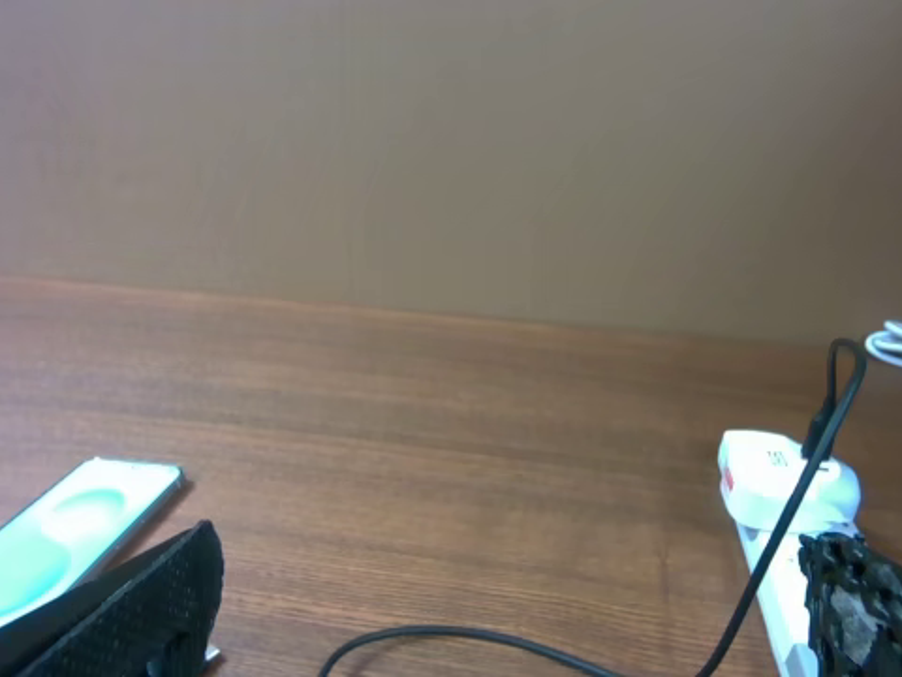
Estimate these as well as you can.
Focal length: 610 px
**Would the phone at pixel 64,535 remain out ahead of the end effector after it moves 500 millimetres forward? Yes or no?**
No

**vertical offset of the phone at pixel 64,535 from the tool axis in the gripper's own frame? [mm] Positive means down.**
165

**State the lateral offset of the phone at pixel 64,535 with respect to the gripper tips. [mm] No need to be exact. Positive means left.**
249

